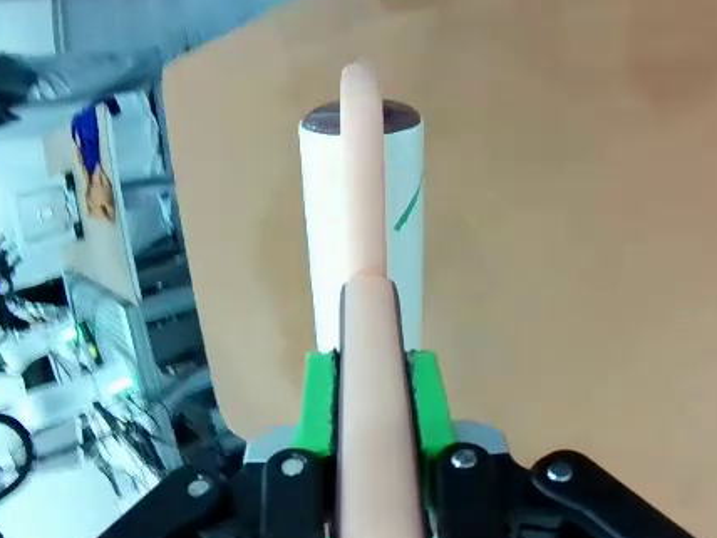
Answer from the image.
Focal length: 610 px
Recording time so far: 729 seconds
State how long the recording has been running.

729 seconds

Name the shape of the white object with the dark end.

A cylinder

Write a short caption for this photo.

Gripper reaching toward a white cylinder

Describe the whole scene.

A black and green gripper with a long, pale finger-like piece in the middle points toward a white cylinder with a dark end on a tan surface. The view is turned sideways, and a cluttered, blurry room with another table shows on the left.

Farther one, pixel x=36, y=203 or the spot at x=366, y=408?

Pixel x=36, y=203

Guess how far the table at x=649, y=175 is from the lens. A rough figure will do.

0.3 m

